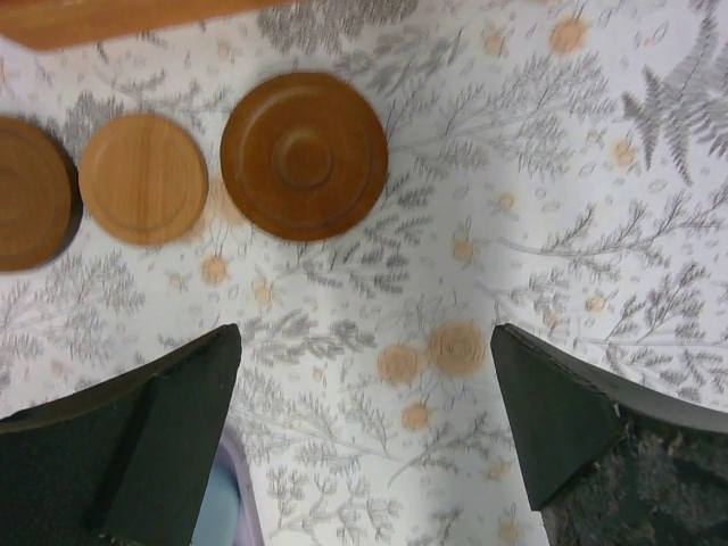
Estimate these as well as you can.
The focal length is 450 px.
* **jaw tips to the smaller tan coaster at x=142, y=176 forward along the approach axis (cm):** 16
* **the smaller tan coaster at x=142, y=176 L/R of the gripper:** left
